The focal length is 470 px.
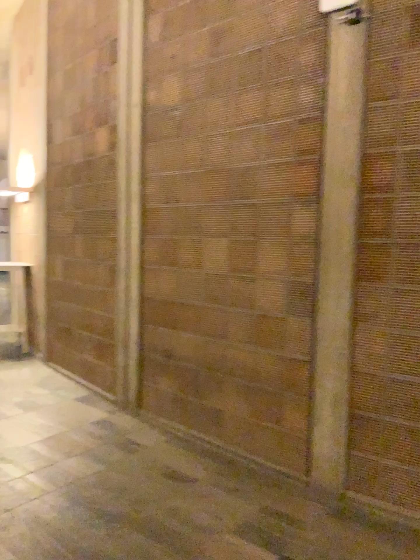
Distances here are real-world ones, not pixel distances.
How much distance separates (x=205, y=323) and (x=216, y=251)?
0.55 m

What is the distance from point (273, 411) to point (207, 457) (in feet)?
1.97

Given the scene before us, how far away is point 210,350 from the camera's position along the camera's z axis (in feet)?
11.5

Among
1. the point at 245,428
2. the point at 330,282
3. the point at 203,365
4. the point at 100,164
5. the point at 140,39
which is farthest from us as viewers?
the point at 100,164

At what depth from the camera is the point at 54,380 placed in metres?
4.92

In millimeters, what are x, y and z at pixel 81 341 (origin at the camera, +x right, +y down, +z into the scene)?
(-1363, 660, 4902)

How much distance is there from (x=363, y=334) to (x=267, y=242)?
2.82 feet

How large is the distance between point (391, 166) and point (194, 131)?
1535 millimetres

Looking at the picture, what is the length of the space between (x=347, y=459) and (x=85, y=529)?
154 centimetres

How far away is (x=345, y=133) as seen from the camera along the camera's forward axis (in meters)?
2.69

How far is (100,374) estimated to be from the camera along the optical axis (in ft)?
15.0

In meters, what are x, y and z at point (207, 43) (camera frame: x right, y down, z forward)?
(-0.02, -1.71, 3.40)

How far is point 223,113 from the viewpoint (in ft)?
10.9

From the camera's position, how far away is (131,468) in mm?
3117

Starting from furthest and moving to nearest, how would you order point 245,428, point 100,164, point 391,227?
point 100,164, point 245,428, point 391,227

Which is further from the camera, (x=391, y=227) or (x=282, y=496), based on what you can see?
(x=282, y=496)

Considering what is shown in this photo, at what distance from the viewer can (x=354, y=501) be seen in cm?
276

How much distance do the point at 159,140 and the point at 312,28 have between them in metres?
1.45

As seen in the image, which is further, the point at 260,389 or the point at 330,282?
the point at 260,389

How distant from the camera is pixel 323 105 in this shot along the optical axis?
279 cm

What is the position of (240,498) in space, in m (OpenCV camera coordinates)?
(0.18, 1.31, 2.79)

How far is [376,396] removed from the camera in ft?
8.82

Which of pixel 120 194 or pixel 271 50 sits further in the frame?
pixel 120 194
